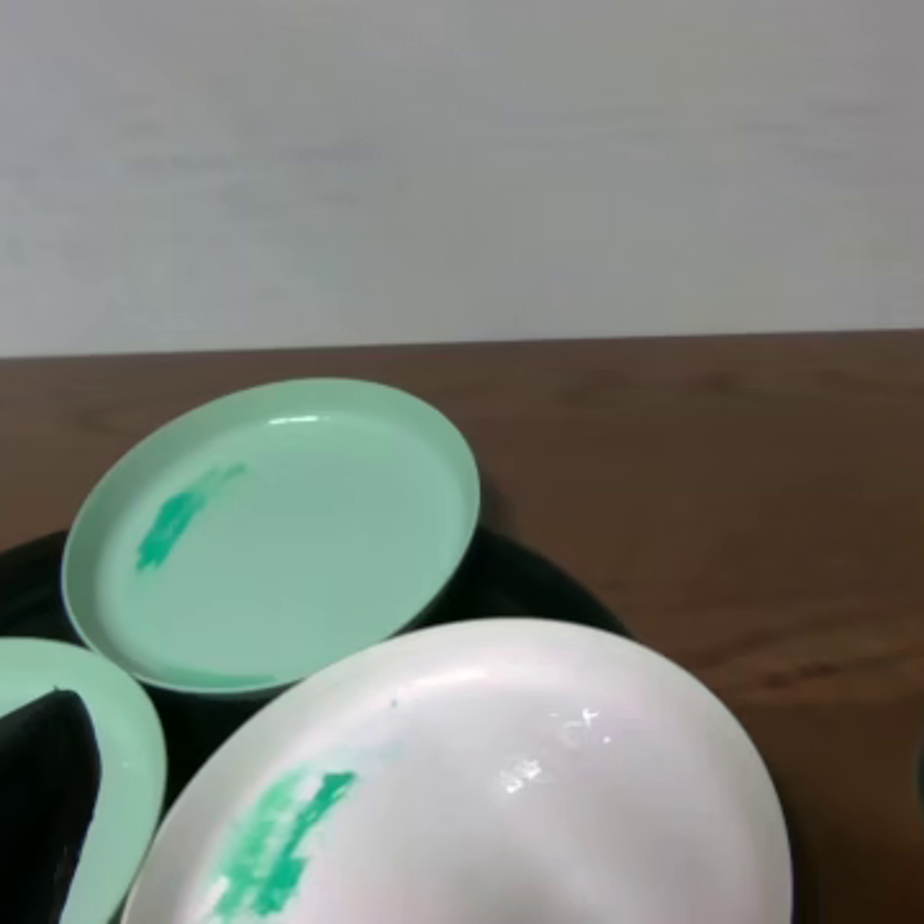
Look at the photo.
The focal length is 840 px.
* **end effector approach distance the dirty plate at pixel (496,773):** 0.132 m
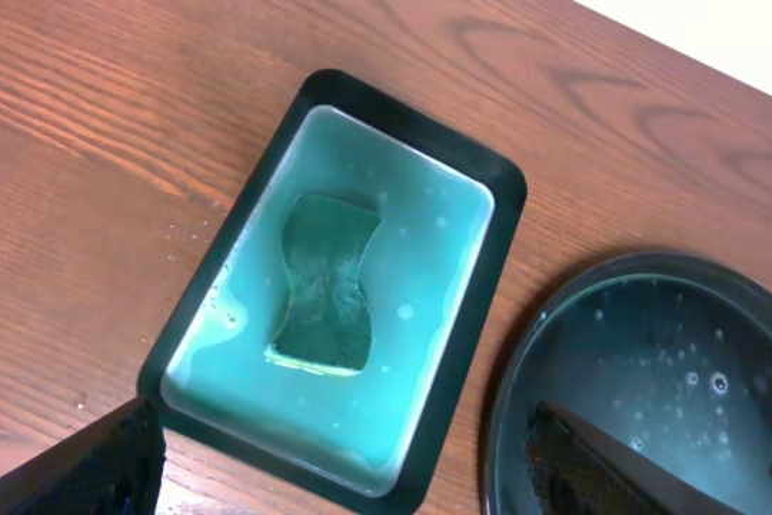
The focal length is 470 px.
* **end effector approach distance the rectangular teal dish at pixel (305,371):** 0.183 m
